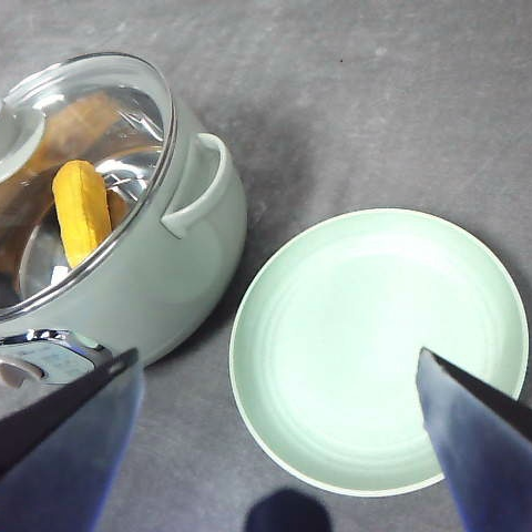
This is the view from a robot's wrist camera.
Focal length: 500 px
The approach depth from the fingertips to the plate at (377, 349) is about 0.19m.
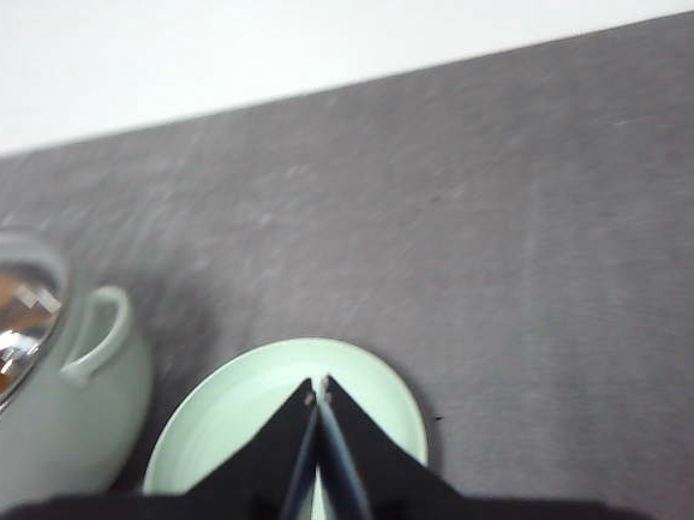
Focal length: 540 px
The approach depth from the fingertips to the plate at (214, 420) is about 0.24m.
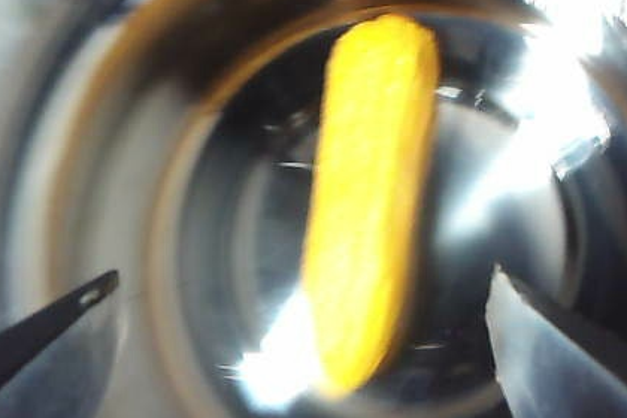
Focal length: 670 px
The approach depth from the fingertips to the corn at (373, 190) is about 0.09m.
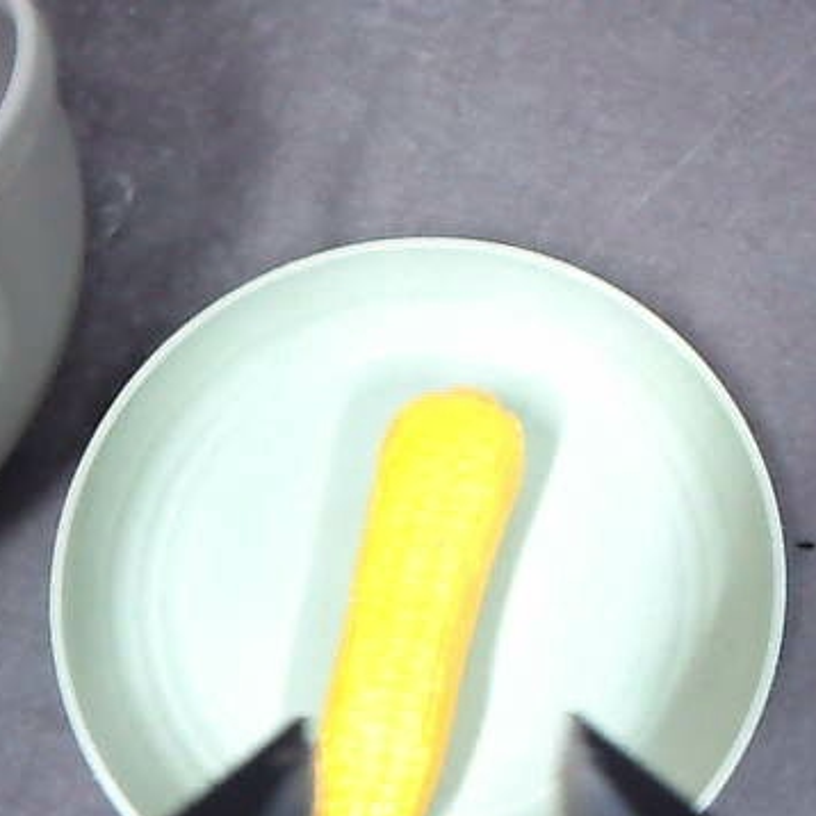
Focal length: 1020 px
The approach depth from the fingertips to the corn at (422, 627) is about 0.12m.
